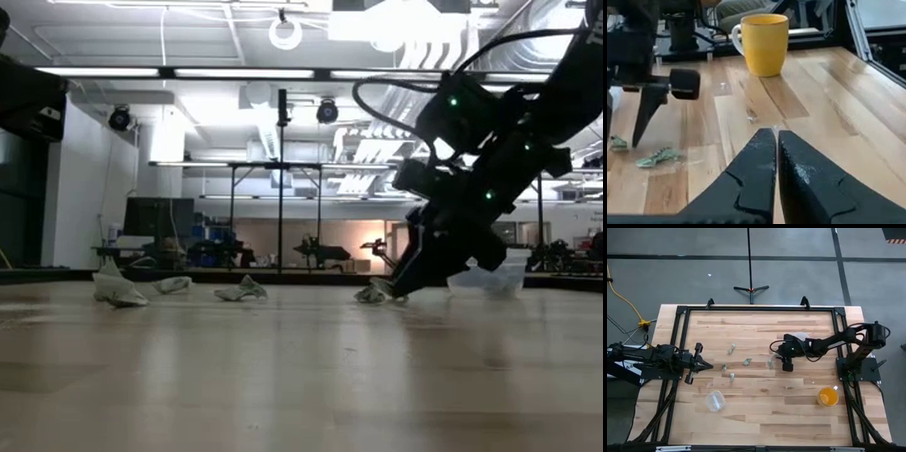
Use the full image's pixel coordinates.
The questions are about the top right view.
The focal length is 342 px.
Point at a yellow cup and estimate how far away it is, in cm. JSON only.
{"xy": [762, 44], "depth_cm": 60.2}
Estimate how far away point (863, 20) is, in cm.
78.3
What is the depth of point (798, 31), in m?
0.82
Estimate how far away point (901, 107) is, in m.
0.51
